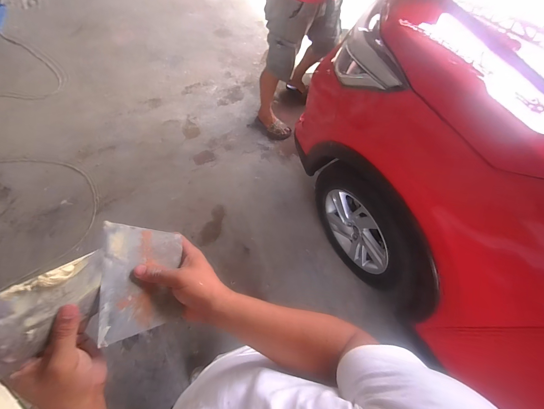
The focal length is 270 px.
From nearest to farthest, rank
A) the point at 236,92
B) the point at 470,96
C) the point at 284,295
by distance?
the point at 470,96, the point at 284,295, the point at 236,92

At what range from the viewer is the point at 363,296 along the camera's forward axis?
1.555 metres

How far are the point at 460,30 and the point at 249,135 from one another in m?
1.290

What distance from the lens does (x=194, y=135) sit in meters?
1.916

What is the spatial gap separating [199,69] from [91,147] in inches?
40.06

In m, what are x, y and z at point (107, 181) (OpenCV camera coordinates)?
(-1.058, -0.148, 1.715)

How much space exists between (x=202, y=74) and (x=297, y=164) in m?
1.110

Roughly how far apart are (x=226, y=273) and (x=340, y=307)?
690 millimetres

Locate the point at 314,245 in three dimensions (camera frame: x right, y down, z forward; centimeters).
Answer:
(26.1, 24.9, 162.1)

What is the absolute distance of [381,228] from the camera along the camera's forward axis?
1093 mm

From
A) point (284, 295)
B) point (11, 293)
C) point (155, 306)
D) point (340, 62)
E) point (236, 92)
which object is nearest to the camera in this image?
point (11, 293)

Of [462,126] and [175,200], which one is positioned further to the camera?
[175,200]

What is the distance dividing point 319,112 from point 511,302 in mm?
986

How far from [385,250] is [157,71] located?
2.130 meters

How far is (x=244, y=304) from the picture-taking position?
1.215 ft

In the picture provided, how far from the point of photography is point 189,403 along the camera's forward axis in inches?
14.80

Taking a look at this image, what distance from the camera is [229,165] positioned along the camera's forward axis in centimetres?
177.1

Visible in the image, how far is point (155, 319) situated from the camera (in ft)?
1.137

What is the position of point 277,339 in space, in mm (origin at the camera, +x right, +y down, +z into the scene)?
(7, 187, 369)

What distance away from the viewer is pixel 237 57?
7.427 ft

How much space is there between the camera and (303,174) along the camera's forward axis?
71.76 inches

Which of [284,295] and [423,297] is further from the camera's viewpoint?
[284,295]

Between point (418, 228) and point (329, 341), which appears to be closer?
point (329, 341)
